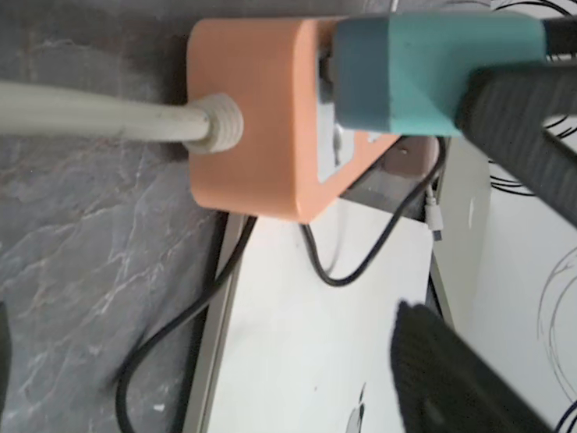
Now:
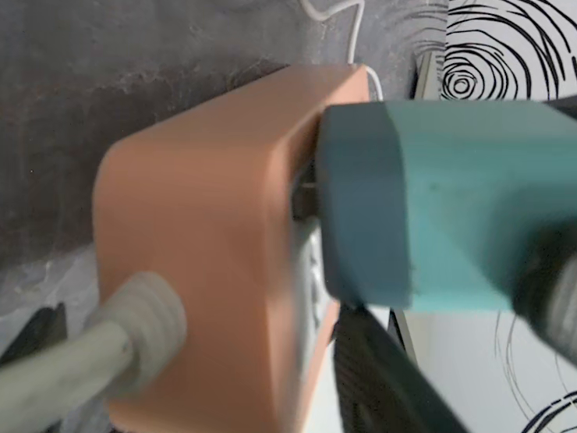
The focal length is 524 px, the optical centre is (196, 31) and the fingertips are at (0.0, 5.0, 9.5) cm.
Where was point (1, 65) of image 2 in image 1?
[106, 8]
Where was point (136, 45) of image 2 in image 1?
[204, 2]
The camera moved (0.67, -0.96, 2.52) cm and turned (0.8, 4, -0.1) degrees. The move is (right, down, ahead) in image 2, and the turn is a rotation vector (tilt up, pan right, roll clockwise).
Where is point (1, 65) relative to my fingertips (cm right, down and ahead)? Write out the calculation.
Match in image 1: (106, 8)
Lens distortion: small
Without the rotation = (106, 8) rotated by (-0.8, -4, 0.1) degrees = (68, 15)
Disparity in x = 68 − 1 = 67 px
Pixels from centre = 68 − 196 = -128 px
Depth = (focal length × move right − pixels from centre × move ahead) ÷ disparity = (524 × 0.67 − (-128) × 2.52) ÷ 67 = (351.08 − (-322.56)) ÷ 67 = 673.64 ÷ 67 = 10.1 cm
Right of the camera = (x − centre x) × depth ÷ focal length = (1 − 196) × 10.1 ÷ 524 = -3.8 cm
Down from the camera = (y − centre y) × depth ÷ focal length = (65 − 31) × 10.1 ÷ 524 = 0.7 cm
Offset = (right, down, depth) − fingertips = (-3.8, 0.7, 10.1) − (0.0, 5.0, 9.5) = (-3.8, -4.3, 0.6) cm
Between the fingers? no
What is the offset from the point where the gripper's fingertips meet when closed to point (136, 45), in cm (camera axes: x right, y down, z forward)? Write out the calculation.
Match in image 1: (204, 2)
Lens distortion: small, but non-square pixels can throw off triangulation
Depth ≈ 13.7 cm
Right of the camera = (x − centre x) × depth ÷ focal length = (136 − 196) × 13.7 ÷ 524 = -1.6 cm
Down from the camera = (y − centre y) × depth ÷ focal length = (45 − 31) × 13.7 ÷ 524 = 0.4 cm
Offset = (right, down, depth) − fingertips = (-1.6, 0.4, 13.7) − (0.0, 5.0, 9.5) = (-1.6, -4.6, 4.2) cm
Between the fingers? no
